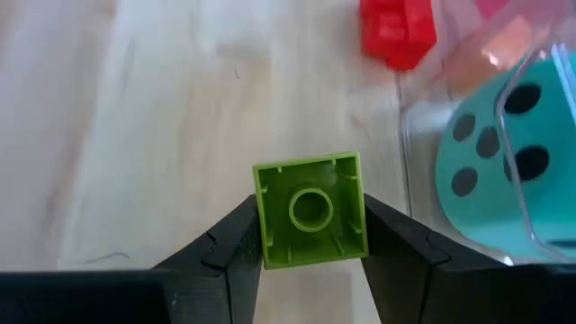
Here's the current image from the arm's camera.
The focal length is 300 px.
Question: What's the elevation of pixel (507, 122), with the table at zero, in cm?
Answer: 5.7 cm

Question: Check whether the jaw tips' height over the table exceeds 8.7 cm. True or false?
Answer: False

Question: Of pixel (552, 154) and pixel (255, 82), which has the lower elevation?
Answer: Pixel (255, 82)

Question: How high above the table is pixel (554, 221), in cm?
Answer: 6.5 cm

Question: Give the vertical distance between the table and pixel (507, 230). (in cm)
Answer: 4.7 cm

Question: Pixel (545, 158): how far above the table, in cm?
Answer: 6.8 cm

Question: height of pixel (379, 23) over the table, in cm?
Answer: 2.4 cm

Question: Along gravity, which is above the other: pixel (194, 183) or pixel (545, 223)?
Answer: Pixel (545, 223)

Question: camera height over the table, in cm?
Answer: 15.1 cm

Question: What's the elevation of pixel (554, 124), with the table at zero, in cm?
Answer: 7.3 cm

